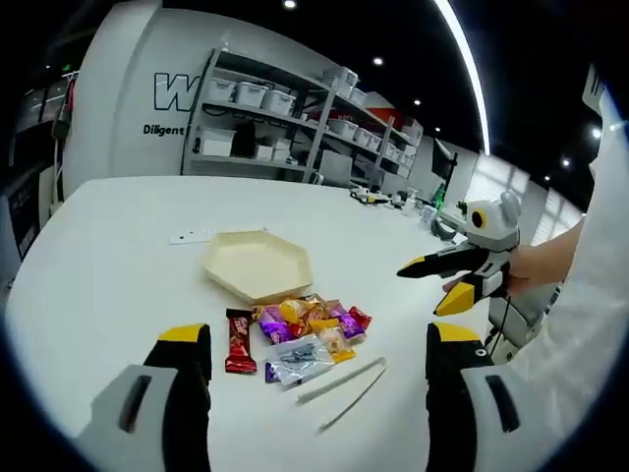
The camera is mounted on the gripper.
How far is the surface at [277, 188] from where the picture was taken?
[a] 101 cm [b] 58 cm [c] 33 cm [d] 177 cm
a
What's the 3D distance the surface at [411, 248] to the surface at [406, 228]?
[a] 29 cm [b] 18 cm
a
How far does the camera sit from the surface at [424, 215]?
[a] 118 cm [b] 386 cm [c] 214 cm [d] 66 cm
a
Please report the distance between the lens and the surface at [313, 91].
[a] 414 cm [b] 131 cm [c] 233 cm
c
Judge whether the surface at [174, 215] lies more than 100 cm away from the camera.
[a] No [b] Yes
a
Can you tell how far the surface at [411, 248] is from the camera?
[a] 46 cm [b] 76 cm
b
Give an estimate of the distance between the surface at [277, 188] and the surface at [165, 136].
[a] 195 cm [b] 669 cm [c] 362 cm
a
